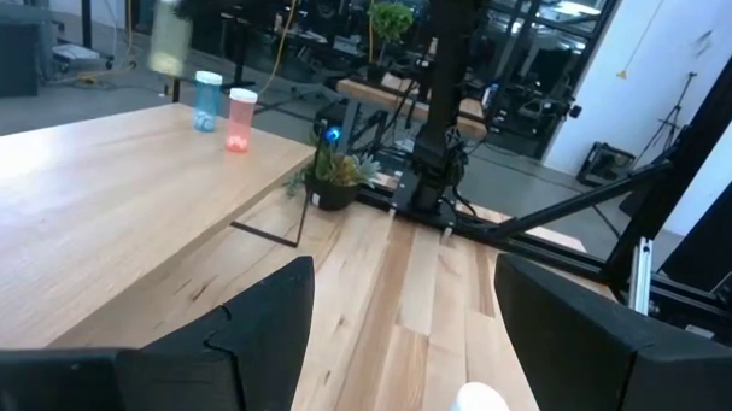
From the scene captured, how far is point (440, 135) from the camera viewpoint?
2.122ft

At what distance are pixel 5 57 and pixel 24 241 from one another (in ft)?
10.727

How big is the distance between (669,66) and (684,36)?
0.906 feet

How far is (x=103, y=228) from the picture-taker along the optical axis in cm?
24.4

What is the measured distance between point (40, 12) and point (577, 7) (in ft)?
14.982

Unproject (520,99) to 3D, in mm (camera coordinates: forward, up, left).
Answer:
(2242, 613, -892)

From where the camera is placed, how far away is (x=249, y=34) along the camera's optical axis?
379.7 cm

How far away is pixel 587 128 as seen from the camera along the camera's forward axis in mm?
4180

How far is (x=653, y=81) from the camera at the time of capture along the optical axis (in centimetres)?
386.2

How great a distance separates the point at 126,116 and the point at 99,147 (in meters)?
0.099

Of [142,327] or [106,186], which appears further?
[142,327]

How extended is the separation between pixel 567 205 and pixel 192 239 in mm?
626

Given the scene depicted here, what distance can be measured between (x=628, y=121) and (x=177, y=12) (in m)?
4.806

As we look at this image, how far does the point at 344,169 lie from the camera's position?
0.659m

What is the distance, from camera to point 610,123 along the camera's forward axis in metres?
4.108

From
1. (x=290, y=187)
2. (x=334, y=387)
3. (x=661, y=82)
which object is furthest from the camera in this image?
(x=661, y=82)

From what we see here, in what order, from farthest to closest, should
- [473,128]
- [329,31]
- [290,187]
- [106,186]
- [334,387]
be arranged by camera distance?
[329,31], [473,128], [290,187], [334,387], [106,186]

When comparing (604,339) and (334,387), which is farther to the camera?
(334,387)

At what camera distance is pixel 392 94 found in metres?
2.024

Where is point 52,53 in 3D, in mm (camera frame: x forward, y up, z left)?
(2983, 1165, 2404)

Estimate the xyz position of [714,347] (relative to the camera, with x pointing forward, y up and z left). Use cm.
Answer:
(5.9, -2.2, -5.3)

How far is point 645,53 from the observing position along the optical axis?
12.438 feet

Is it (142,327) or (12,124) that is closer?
(142,327)
